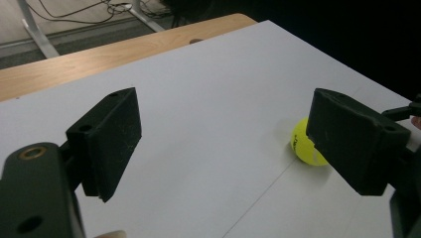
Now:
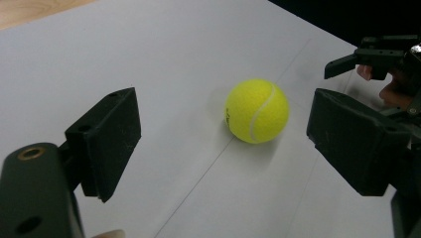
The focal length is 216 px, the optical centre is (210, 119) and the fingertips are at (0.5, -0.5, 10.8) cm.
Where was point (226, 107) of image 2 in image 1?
[295, 134]
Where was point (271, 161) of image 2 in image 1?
[327, 180]
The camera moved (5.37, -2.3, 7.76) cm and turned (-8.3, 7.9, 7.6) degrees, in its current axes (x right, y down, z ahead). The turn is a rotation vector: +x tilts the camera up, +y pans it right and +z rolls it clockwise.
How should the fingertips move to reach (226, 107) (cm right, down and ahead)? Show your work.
In image 1: (295, 134)
Lens distortion: small
Without the rotation = (295, 134) rotated by (8.3, -7.9, -7.6) degrees = (262, 94)
Parallax in x = 262 - 226 = 36 px
Pixels from centre = 262 - 210 = 52 px
Depth = (focal length * move right - pixels from centre * move ahead) / parallax = (216 * 5.37 - 52 * 7.76) / 36 = (1159.92 - 403.52) / 36 = 756.4 / 36 = 21.0 cm
Right of the camera = (x - centre x) * depth / focal length = (226 - 210) * 21.0 / 216 = 1.6 cm
Down from the camera = (y - centre y) * depth / focal length = (107 - 119) * 21.0 / 216 = -1.2 cm
Offset = (right, down, depth) - fingertips = (1.6, -1.2, 21.0) - (0.5, -0.5, 10.8) = (1.1, -0.7, 10.2) cm
Between the fingers? no
